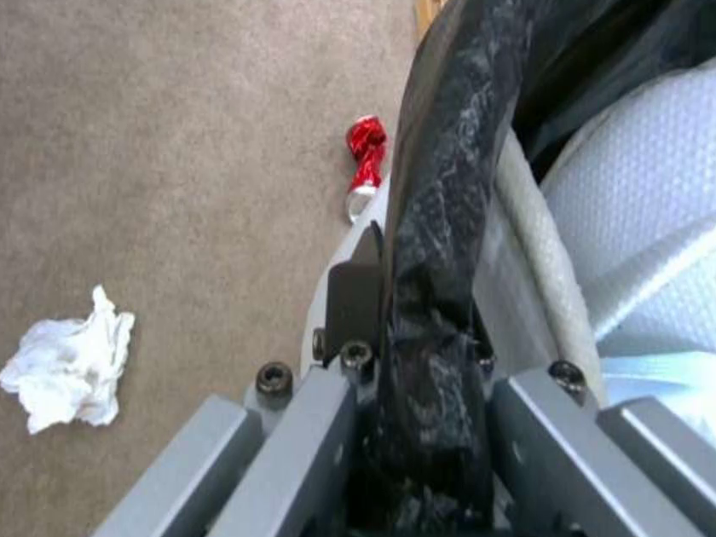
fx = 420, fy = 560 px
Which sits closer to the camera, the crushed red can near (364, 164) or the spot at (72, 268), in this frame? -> The spot at (72, 268)
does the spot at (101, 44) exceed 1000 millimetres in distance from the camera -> Nope
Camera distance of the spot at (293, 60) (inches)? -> 24.0 inches
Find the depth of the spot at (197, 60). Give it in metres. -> 0.551 metres
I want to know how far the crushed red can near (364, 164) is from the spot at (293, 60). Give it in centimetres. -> 17.7 centimetres
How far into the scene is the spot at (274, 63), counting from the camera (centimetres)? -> 59.5 centimetres
